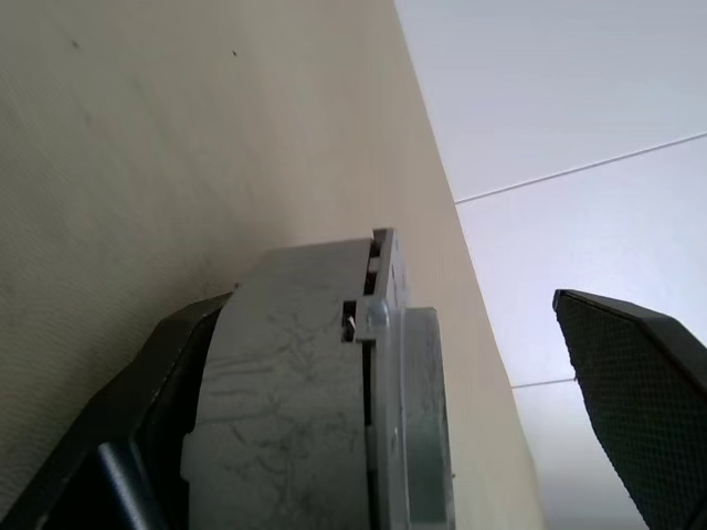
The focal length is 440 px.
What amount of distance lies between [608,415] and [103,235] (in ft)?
0.344

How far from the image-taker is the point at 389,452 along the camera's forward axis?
0.062 m

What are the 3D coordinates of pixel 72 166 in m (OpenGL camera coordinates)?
(-0.054, 0.020, -0.082)

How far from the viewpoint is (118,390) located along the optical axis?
62mm

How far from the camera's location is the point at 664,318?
74 millimetres

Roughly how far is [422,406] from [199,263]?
0.213 ft

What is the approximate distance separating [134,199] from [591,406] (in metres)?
0.107

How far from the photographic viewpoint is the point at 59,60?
0.085 meters

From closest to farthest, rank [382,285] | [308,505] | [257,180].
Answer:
[308,505] → [382,285] → [257,180]

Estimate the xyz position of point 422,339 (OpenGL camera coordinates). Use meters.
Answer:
(0.013, -0.013, -0.082)

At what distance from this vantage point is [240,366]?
0.068 meters

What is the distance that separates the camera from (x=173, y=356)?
0.220 feet

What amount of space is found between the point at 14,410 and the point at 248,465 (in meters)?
0.040

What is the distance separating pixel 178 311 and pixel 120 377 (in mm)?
17

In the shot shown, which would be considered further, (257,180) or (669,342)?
(257,180)

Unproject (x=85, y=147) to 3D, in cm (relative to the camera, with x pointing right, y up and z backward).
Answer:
(-5.4, 2.4, -8.6)

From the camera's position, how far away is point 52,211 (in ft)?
0.253

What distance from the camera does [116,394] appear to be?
61mm

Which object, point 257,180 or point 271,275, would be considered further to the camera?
point 257,180

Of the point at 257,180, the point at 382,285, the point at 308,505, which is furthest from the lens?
the point at 257,180

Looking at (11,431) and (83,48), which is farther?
(83,48)

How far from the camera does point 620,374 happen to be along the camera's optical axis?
77mm
